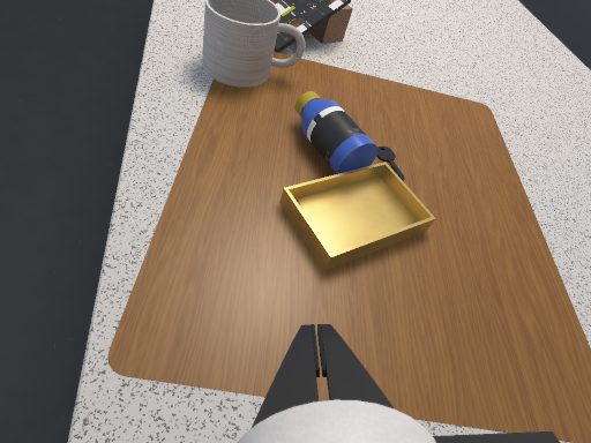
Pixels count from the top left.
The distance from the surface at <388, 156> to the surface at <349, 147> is 9.0cm.
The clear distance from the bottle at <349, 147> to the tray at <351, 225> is 0.5cm.
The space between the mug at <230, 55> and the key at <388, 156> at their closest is 15.0cm.
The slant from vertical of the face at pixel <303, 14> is 60°.
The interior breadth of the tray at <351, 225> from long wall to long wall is 7.6cm.
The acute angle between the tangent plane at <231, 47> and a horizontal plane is 90°.
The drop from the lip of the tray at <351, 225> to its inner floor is 1.8cm.
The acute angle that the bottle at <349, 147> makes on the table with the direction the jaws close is 61°.
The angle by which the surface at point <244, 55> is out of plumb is 0°.
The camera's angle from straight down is 42°.
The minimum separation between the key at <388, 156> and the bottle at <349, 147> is 3.3cm.
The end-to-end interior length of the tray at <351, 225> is 11.9cm.
